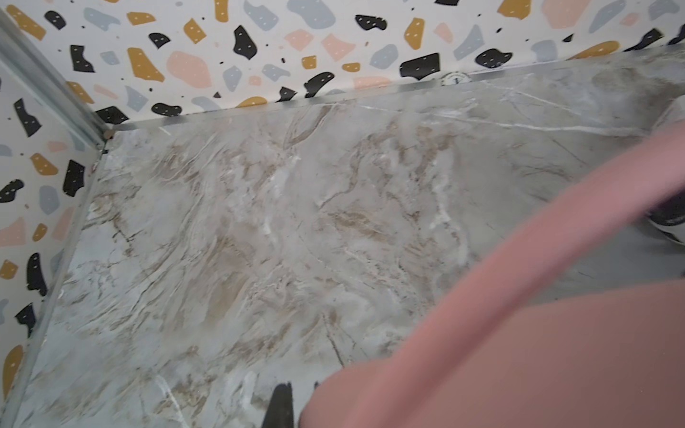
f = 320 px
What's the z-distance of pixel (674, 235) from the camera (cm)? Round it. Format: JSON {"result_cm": 31}
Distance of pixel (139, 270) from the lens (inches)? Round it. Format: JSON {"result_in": 14}
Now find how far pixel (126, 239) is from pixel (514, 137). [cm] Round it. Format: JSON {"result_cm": 50}
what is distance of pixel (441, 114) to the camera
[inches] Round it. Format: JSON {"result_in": 17}
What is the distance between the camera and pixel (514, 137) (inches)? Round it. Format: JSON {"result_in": 16}
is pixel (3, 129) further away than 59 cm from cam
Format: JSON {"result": false}
